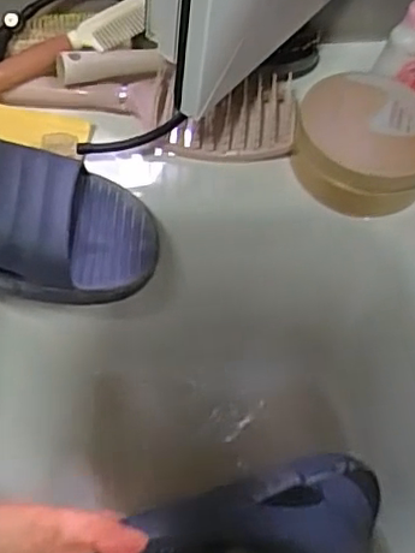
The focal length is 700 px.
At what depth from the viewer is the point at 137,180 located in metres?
0.585

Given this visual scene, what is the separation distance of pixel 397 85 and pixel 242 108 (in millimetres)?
120

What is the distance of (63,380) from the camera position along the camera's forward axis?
0.568 m

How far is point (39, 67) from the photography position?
536 mm

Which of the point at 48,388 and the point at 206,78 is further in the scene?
the point at 48,388

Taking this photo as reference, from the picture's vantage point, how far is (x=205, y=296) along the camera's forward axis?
589mm

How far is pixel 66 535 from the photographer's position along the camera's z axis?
35.2cm

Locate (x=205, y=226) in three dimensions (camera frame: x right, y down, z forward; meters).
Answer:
(-0.002, -0.041, 0.568)

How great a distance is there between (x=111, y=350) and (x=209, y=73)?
241mm

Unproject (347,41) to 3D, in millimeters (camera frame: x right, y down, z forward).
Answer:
(131, -220, 650)

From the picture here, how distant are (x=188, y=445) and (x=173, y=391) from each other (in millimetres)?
42

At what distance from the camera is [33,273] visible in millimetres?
455

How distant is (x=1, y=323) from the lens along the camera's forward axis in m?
0.543

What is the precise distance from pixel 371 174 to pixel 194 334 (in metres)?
0.192

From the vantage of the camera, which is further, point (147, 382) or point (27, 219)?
point (147, 382)

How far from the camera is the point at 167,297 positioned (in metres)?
0.580

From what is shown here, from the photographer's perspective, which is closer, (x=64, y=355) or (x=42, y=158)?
(x=42, y=158)

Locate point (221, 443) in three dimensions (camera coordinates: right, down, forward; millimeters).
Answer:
(9, 128, 588)

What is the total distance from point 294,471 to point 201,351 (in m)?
0.149

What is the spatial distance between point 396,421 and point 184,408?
0.539 feet

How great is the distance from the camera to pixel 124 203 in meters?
0.516
